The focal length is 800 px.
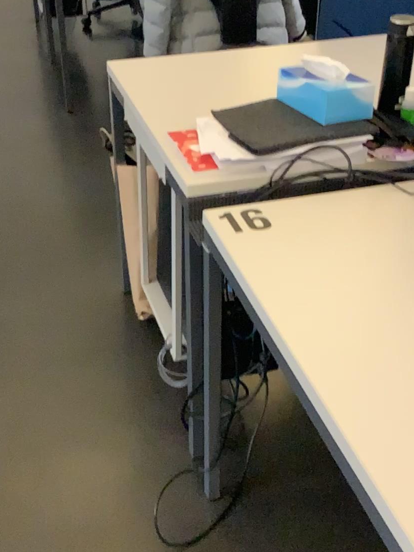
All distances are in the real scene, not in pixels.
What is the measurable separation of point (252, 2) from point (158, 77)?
1.43 metres

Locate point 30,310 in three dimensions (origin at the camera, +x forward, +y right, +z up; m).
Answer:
(2.47, -0.54, -0.11)

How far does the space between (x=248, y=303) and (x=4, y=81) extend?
134 inches

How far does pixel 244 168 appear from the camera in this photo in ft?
5.10

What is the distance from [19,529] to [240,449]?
0.54m

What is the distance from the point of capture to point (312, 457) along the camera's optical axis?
1.92 metres

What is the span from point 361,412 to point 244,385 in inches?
35.5

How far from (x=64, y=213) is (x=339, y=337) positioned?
204 cm

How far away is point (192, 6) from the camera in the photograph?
3.48 m

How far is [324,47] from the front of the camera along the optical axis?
2.18 metres

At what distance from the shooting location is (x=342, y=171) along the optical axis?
5.17ft

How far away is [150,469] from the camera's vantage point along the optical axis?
191 cm

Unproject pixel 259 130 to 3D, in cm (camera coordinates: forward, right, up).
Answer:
(163, 11, 29)

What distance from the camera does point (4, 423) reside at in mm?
2044

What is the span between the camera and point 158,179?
1.71 meters

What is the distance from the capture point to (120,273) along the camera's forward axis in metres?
2.63

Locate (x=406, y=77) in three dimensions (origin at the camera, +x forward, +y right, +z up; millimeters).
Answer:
(1783, 439, 436)
